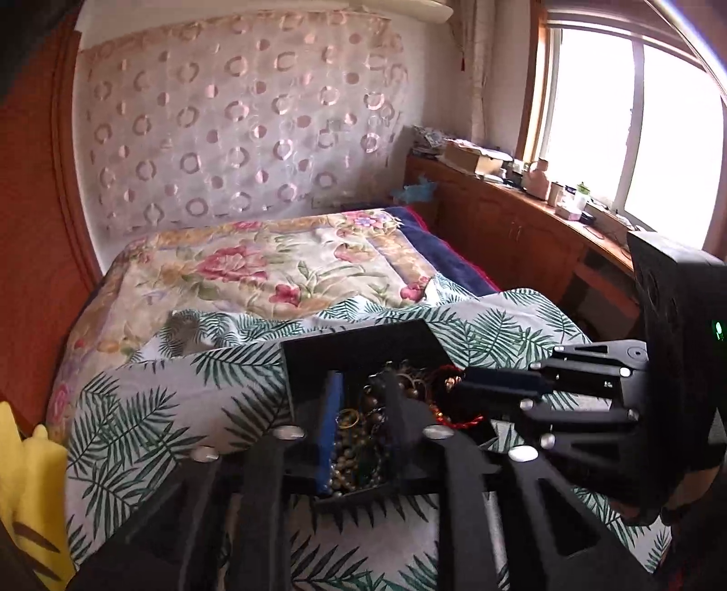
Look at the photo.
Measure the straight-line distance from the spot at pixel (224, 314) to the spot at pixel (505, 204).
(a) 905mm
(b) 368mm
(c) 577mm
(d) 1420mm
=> (d) 1420mm
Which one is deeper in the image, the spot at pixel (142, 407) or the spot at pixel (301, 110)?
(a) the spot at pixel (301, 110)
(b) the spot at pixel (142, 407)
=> (a) the spot at pixel (301, 110)
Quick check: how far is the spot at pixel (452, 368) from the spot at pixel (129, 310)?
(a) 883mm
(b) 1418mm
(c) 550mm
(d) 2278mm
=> (a) 883mm
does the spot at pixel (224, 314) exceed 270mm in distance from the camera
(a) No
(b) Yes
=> (b) Yes
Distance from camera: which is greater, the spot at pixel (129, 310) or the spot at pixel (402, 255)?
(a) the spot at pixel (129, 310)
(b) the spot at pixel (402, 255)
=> (b) the spot at pixel (402, 255)
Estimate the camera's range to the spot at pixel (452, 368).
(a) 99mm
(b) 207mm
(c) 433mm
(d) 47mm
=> (b) 207mm
